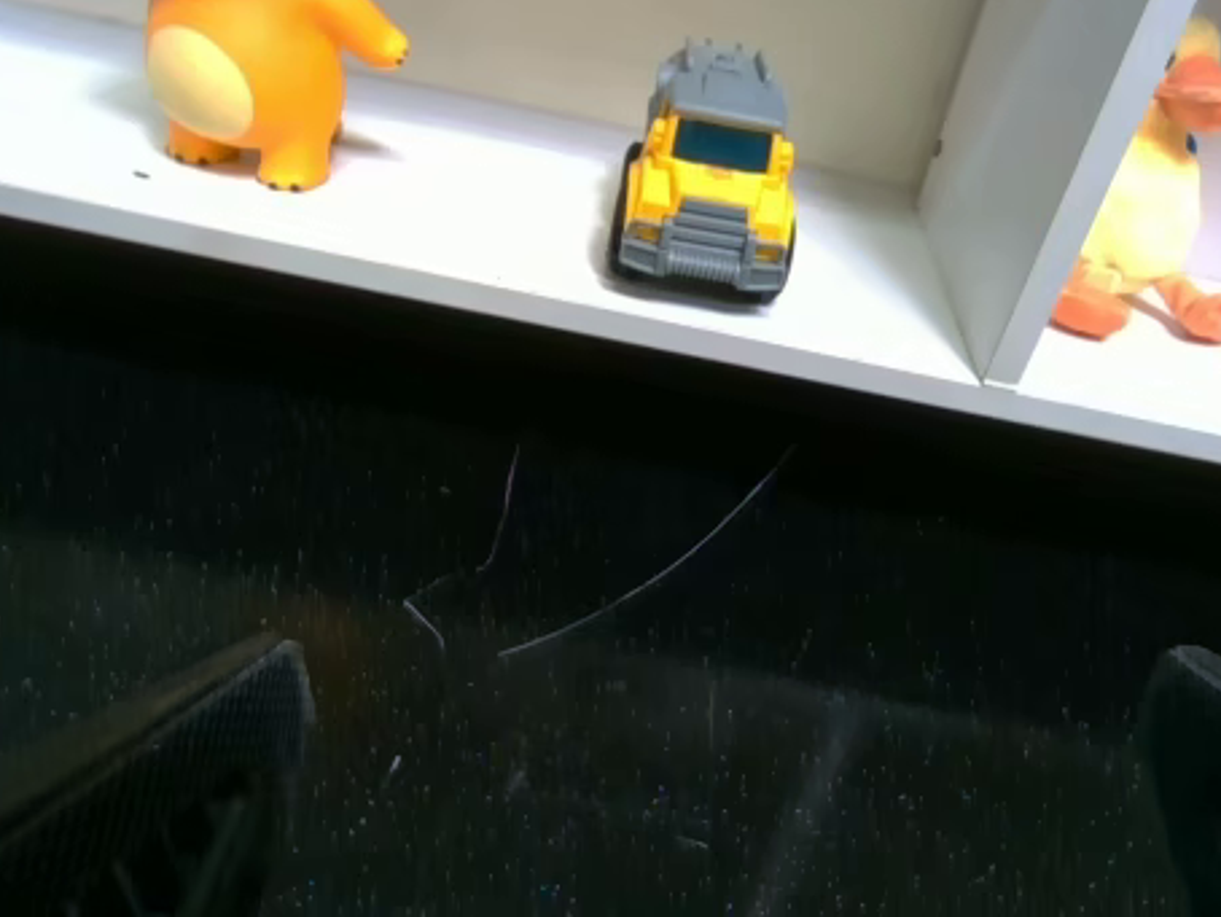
camera-to-probable toy at [705, 216] distance - 28.7 centimetres.
the plush duck at [1136, 248] depth - 35.3 centimetres.
the plush duck at [1136, 248] to the probable toy at [705, 216] dist - 19.0 centimetres.
estimated width of the probable toy at [705, 216] - 5.6 centimetres.
